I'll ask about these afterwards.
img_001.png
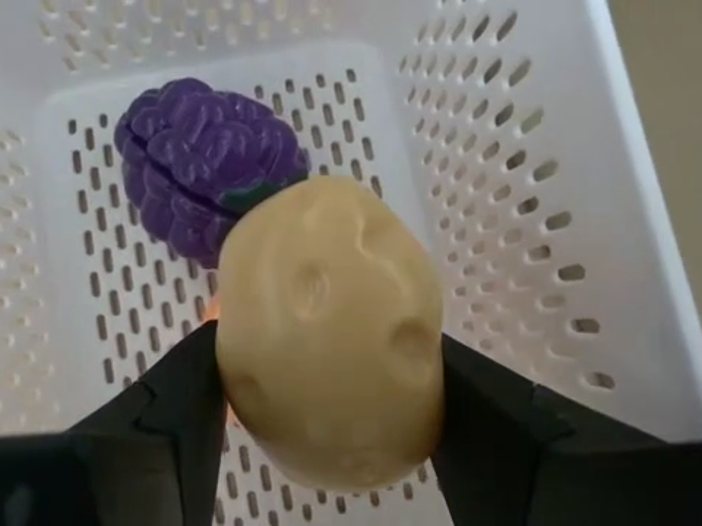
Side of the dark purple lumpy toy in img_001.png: left.
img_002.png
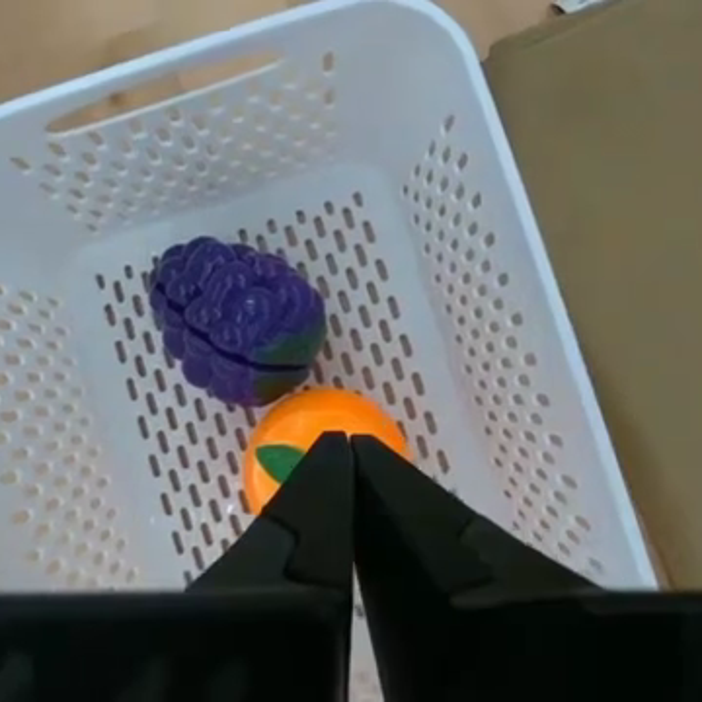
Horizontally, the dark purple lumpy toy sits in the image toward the left.
